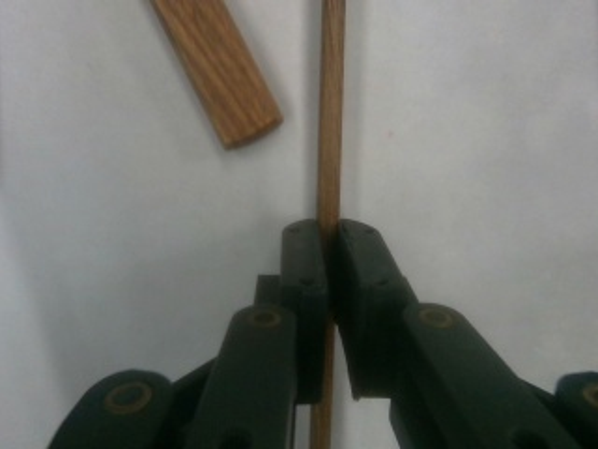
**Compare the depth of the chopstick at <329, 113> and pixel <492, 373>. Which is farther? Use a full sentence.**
Of the chopstick at <329, 113> and pixel <492, 373>, the camera is farther from the chopstick at <329, 113>.

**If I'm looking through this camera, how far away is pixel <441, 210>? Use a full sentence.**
In this image, the depth of pixel <441, 210> is roughly 11.5 cm.

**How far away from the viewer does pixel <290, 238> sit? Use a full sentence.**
Looking through the camera, pixel <290, 238> is about 8.9 cm away.

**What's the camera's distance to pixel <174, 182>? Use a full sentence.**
The distance from the camera to pixel <174, 182> is 11.1 cm.

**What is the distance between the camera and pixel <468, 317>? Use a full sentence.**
The photo places pixel <468, 317> at a depth of 12.1 cm.

